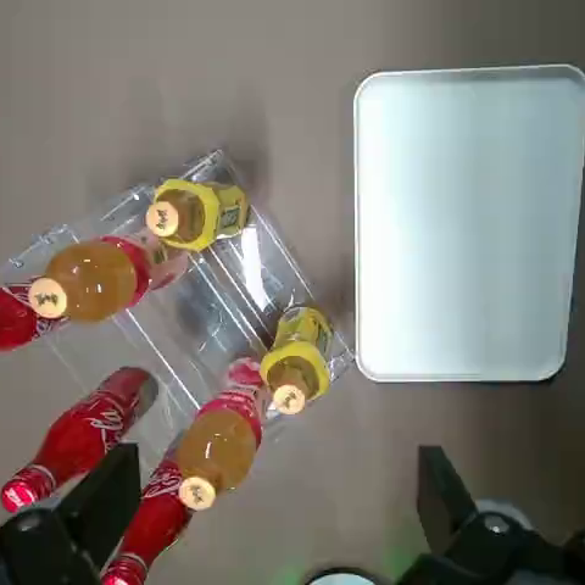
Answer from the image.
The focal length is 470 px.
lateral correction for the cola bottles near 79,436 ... left
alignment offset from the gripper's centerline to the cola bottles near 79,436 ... left: 17.7 cm, down: 8.7 cm
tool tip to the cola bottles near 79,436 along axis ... 20.7 cm
